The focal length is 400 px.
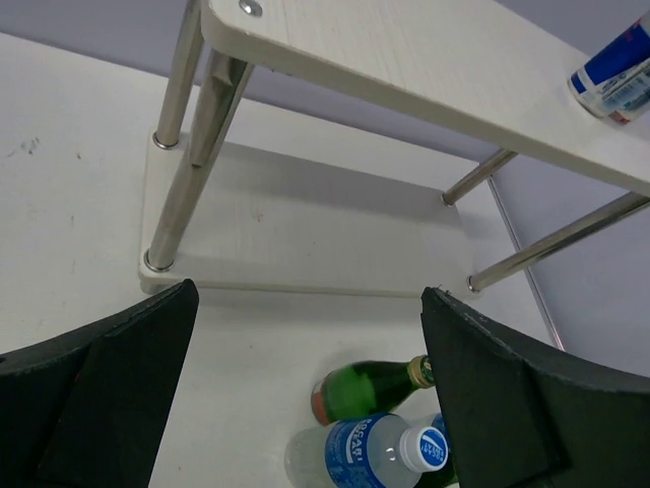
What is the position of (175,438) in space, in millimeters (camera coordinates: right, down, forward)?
(-149, 192, 395)

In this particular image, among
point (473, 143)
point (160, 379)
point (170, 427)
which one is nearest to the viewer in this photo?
point (160, 379)

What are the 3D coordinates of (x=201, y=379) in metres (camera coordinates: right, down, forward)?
(-0.133, 0.145, 0.432)

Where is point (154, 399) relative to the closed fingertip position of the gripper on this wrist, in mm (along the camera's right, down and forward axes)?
(-43, 27, -34)

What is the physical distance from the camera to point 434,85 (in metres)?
0.24

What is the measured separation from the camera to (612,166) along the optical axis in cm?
33.8

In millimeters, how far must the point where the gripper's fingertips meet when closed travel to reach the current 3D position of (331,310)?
408

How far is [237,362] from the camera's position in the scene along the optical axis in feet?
1.50

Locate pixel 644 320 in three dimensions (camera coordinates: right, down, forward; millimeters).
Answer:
(579, 134, 709)

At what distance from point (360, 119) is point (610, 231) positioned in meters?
0.54

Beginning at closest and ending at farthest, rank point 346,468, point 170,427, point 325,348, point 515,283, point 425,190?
point 346,468 → point 170,427 → point 325,348 → point 425,190 → point 515,283

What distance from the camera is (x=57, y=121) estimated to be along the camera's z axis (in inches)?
19.11

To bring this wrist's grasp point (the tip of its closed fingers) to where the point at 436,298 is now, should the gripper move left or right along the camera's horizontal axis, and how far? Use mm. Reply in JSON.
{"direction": "right", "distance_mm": 43}

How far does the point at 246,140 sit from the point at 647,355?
2.585 ft

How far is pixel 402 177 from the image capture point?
764 millimetres

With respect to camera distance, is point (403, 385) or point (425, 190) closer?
point (403, 385)

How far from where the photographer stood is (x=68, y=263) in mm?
420

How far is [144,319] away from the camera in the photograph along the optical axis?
10.9 cm

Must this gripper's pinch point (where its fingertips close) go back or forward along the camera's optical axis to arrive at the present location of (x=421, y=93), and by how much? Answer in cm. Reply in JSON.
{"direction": "forward", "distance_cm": 8.4}

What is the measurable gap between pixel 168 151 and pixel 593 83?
44.4 centimetres

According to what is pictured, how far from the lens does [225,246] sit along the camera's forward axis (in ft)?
1.46

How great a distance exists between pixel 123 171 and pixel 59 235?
114 mm

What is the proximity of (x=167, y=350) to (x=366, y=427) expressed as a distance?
251 mm

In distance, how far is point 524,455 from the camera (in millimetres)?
72

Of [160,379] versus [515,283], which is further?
[515,283]

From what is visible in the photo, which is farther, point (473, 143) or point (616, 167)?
point (473, 143)

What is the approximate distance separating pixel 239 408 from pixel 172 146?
12.21 inches
